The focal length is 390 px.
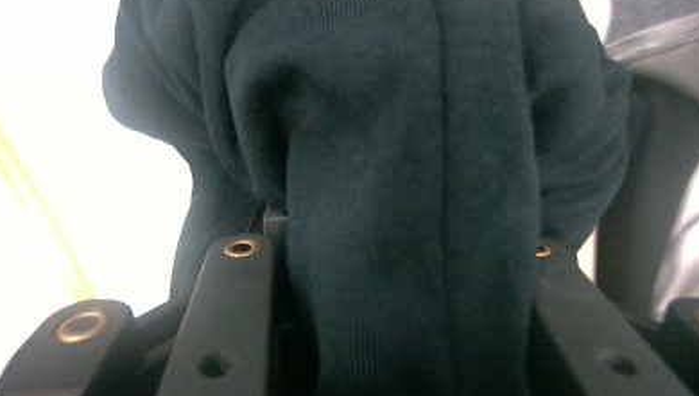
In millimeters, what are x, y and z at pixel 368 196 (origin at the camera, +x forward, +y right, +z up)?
(62, 3, 0)

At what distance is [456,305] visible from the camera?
0.061 m

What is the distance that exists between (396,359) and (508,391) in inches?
0.73

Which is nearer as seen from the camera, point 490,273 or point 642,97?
point 490,273

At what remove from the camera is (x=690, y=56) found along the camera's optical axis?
0.247 m

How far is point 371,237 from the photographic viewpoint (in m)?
0.061

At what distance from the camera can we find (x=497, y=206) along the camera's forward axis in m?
0.061

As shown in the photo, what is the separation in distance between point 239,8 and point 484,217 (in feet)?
0.202

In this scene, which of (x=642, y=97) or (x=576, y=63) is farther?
(x=642, y=97)

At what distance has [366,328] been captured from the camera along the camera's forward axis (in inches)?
2.40

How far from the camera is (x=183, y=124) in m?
0.106

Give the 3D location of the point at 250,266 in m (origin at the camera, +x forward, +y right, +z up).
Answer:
(0.072, -0.019, -0.013)

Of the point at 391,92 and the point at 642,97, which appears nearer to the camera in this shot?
the point at 391,92

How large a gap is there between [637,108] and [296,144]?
0.286 metres

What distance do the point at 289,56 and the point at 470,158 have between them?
33mm

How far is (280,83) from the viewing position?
67 millimetres

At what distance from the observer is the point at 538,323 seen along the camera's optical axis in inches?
2.39

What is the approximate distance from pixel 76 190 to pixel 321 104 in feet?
0.536

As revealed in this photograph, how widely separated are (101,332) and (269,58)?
0.164 feet

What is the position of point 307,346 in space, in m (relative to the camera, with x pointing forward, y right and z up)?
(0.070, -0.008, -0.027)

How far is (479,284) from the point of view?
0.200 feet
